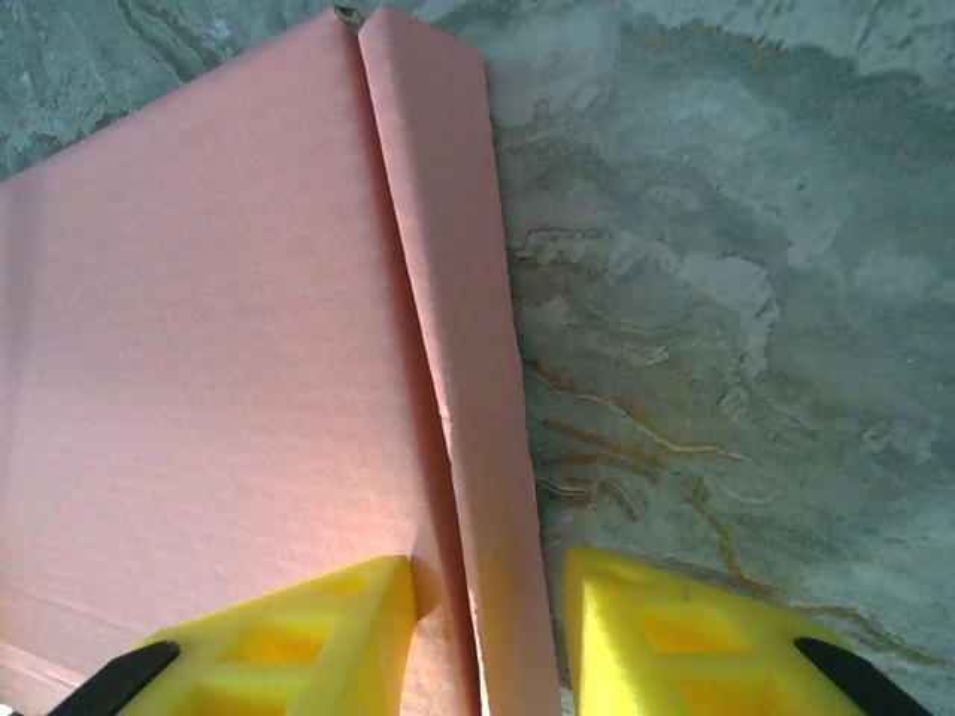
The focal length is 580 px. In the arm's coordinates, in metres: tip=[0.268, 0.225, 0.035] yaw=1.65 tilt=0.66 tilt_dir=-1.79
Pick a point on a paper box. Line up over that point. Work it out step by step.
Paper box: at (260, 364)
Going straight down, the gripper lands at: (486, 579)
Gap right in the image: about -0.039 m
Gap up in the image: about 0.032 m
Image right, in the arm's axes = (cos(yaw), sin(yaw)) = (cos(1.65), sin(1.65)) = (-0.079, 0.997)
Image up, in the arm's axes = (-sin(yaw), cos(yaw)) = (-0.997, -0.079)
Move = gap right * image right + gap up * image up = -0.039 * (-0.079, 0.997) + 0.032 * (-0.997, -0.079) = (-0.029, -0.041) m
New position = tip + move = (0.268, 0.225) + (-0.029, -0.041) = (0.239, 0.184) m
Length of the move = sqrt((-0.029)^2 + (-0.041)^2) = 0.050 m
Lined up before moving (within 0.02 m)? 0.050 >= 0.02, so no
